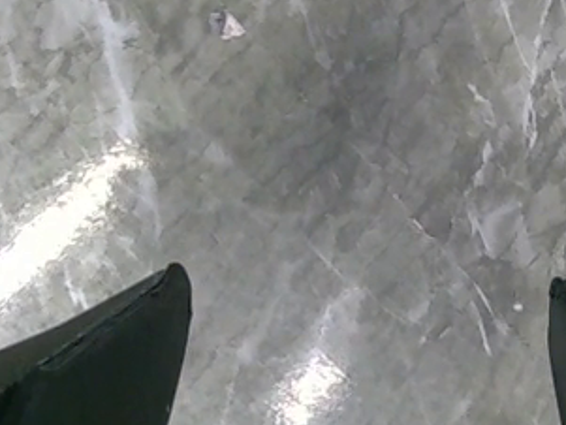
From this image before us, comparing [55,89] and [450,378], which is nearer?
[55,89]

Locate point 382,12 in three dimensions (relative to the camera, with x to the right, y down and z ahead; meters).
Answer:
(0.039, -0.077, 0.281)

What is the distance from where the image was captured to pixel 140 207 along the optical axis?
278 millimetres

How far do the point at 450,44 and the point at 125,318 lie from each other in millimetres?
205

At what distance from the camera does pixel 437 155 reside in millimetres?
287

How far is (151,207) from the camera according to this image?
0.278 metres

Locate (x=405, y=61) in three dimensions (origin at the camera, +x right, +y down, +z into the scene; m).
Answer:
(0.048, -0.059, 0.283)

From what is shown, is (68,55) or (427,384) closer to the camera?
(68,55)

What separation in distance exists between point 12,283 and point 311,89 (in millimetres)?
127

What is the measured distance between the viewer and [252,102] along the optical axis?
0.279 m

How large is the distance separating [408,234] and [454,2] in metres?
0.093

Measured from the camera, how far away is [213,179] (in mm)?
279

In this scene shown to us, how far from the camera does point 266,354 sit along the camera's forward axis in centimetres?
28.7

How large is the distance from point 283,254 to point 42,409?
7.56 inches

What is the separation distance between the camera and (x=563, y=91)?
0.291 metres

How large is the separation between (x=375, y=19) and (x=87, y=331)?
20.1cm

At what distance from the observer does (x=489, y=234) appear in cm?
29.2

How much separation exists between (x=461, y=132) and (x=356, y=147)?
0.143ft

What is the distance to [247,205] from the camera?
0.281m

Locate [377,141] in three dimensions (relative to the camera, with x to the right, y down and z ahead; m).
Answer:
(0.037, -0.027, 0.285)
